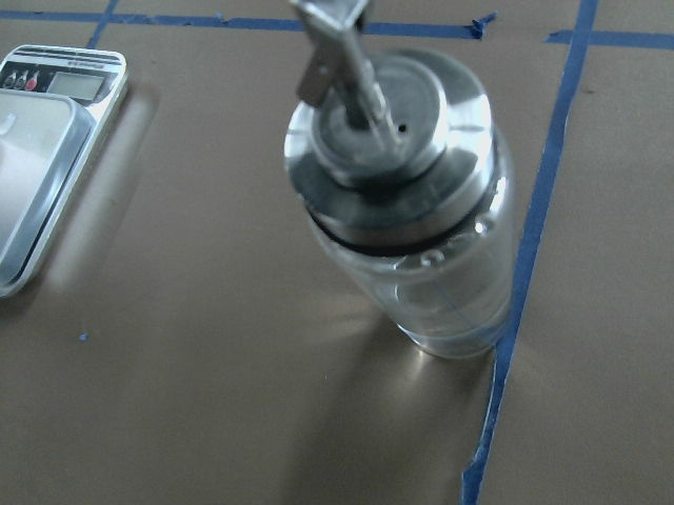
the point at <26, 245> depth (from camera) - 342 mm.
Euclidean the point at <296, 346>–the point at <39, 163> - 232 mm.
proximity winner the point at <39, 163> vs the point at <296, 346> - The point at <296, 346>.
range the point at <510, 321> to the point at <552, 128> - 115 mm.
